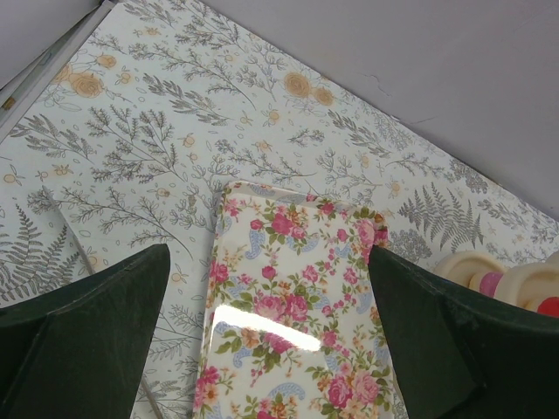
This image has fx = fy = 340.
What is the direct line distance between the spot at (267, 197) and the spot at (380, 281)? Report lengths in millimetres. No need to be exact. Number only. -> 266
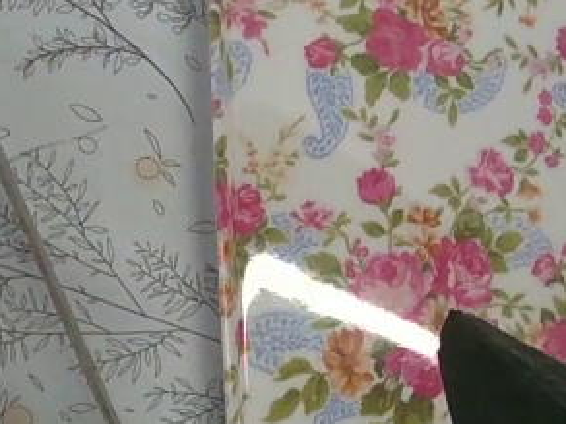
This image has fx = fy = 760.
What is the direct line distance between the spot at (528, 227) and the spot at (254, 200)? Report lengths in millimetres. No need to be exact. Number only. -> 113
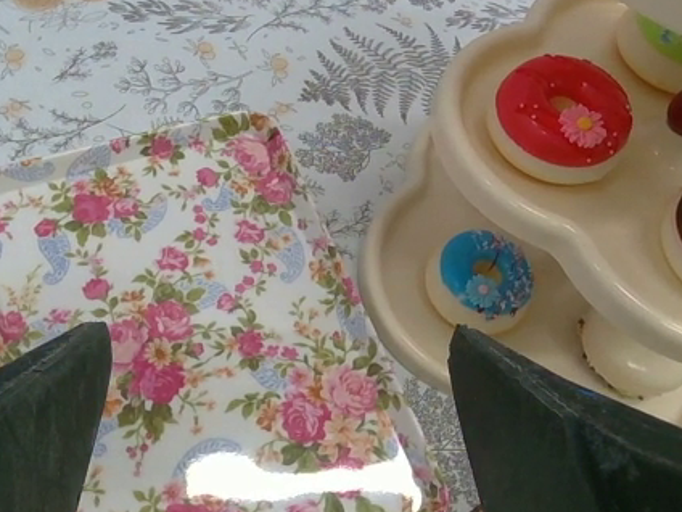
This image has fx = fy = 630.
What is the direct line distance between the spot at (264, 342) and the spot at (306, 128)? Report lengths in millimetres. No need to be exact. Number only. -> 170
